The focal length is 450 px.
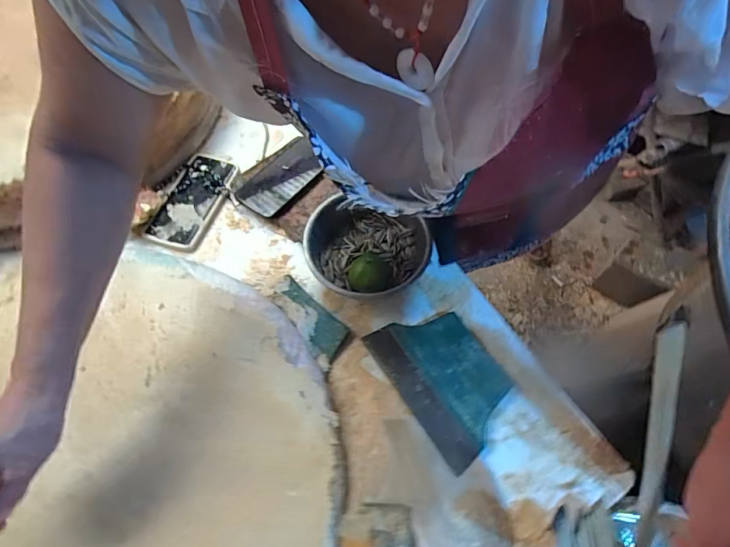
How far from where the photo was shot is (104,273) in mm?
442

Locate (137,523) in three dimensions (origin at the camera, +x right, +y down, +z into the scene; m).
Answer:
(-0.237, 0.262, 0.482)

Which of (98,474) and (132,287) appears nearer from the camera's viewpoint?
(98,474)

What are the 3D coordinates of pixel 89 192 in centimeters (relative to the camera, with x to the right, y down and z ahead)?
(-24.2, -7.1, 40.8)

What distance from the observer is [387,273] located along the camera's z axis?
24.06 inches

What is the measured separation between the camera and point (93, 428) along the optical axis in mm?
528

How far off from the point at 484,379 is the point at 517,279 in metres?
0.916

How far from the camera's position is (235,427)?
524 millimetres

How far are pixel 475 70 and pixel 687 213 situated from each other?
1.487m

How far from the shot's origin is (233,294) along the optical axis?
0.597 metres

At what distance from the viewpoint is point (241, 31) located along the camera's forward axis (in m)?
0.277

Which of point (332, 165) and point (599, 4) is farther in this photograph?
point (332, 165)

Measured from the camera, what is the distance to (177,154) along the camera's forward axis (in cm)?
72.4

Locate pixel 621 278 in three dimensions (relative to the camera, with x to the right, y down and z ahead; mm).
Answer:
(797, 15, 1353)

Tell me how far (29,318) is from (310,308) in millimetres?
296

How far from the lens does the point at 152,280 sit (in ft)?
1.969

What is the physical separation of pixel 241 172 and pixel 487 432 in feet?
1.729

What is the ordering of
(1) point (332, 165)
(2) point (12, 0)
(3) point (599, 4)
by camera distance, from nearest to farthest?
(3) point (599, 4), (1) point (332, 165), (2) point (12, 0)

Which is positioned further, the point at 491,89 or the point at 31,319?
the point at 31,319

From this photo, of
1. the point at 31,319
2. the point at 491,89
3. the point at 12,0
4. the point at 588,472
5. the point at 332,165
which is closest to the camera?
the point at 491,89

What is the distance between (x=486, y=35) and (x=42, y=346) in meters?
0.419

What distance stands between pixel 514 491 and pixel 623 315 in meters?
1.018

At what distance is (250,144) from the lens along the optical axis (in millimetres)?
746
